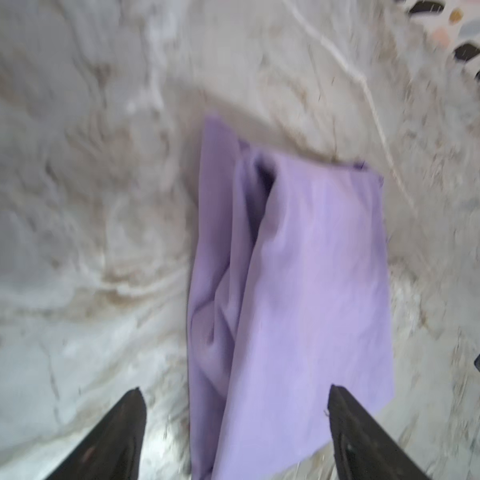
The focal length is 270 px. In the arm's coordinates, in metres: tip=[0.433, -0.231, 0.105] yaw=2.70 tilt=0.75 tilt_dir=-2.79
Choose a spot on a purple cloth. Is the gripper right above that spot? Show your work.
Purple cloth: pixel (289, 302)
Going straight down, the gripper lands at: (156, 343)
Offset right in the image ≈ 0.065 m
Offset up in the image ≈ 0.023 m
Image right, in the arm's axes = (cos(yaw), sin(yaw)) = (cos(2.70), sin(2.70)) = (-0.904, 0.427)
Image up, in the arm's axes = (-sin(yaw), cos(yaw)) = (-0.427, -0.904)
Move = offset right × image right + offset up × image up = 0.065 × (-0.904, 0.427) + 0.023 × (-0.427, -0.904) = (-0.069, 0.007) m
New position = tip + move = (0.433, -0.231) + (-0.069, 0.007) = (0.364, -0.224) m
Distance to move = √((-0.069)² + 0.007²) = 0.069 m
Lined up (within 0.02 m)? 0.069 ≥ 0.02, so no
